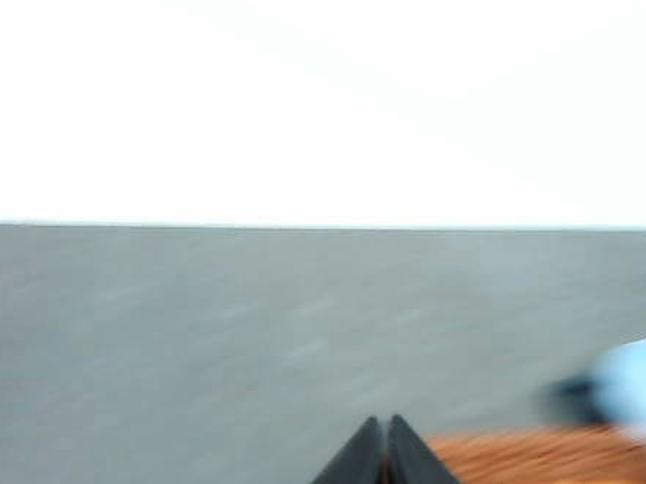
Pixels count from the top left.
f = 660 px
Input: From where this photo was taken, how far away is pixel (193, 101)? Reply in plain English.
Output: The depth of pixel (193, 101) is 73.0 cm.
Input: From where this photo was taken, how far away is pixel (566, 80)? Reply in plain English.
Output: The depth of pixel (566, 80) is 78.0 cm.
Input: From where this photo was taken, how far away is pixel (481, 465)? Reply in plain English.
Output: The depth of pixel (481, 465) is 37.3 cm.
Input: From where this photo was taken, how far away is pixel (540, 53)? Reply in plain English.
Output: The depth of pixel (540, 53) is 76.0 cm.
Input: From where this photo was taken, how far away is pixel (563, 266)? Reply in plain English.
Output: The depth of pixel (563, 266) is 76.5 cm.
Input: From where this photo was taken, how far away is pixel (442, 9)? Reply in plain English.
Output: The depth of pixel (442, 9) is 72.4 cm.
